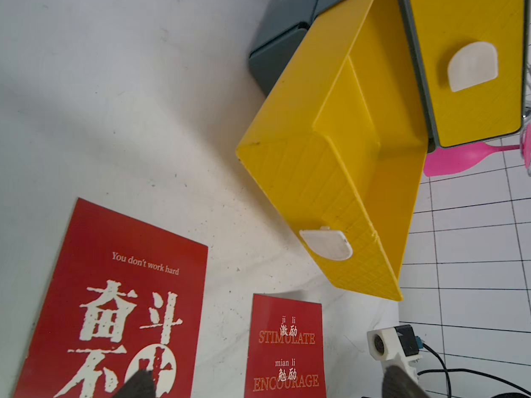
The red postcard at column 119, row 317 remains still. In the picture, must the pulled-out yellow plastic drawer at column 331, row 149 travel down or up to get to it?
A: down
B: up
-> A
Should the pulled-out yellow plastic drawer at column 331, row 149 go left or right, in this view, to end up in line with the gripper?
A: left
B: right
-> A
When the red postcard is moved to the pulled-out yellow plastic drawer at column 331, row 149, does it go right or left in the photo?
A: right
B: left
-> A
